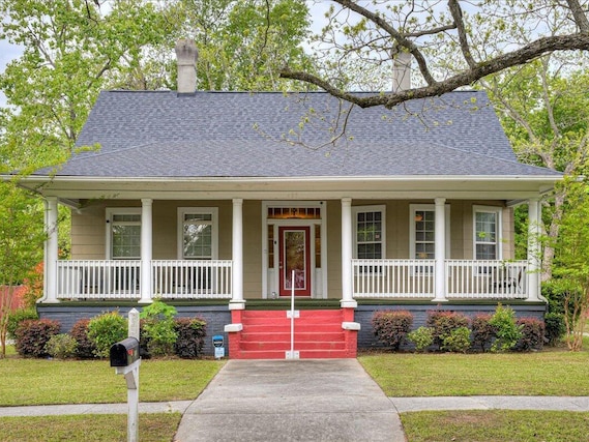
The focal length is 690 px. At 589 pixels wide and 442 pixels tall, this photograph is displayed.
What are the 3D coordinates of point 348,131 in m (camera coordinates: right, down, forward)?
(1.38, -2.29, 17.87)

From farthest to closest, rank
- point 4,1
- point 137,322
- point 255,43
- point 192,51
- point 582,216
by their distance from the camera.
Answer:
point 4,1
point 192,51
point 582,216
point 255,43
point 137,322

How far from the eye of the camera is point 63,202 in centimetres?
1537

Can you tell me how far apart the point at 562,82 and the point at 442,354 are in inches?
648

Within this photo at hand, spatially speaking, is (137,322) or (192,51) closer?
(137,322)

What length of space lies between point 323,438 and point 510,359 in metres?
6.64

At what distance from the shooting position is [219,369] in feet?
38.8

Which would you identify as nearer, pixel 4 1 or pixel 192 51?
pixel 192 51

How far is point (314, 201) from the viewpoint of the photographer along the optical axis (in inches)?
663

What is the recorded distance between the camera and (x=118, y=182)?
14112 millimetres

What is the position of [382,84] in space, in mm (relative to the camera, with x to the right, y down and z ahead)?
(3656, -5678, 28875)

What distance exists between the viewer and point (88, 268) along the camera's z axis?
14465 millimetres

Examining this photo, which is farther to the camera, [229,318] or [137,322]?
[229,318]

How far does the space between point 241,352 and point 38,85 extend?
16.4 m

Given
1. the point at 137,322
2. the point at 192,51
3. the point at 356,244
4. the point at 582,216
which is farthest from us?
the point at 192,51

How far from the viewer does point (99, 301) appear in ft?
48.0

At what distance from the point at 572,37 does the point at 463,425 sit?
159 inches

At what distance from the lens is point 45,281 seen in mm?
14458

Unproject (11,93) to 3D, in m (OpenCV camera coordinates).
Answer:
(-10.62, -4.79, 26.01)

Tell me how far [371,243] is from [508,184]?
11.9ft

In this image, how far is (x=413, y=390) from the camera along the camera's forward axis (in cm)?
922

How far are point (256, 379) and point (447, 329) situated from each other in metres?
4.91

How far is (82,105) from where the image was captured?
2625 centimetres
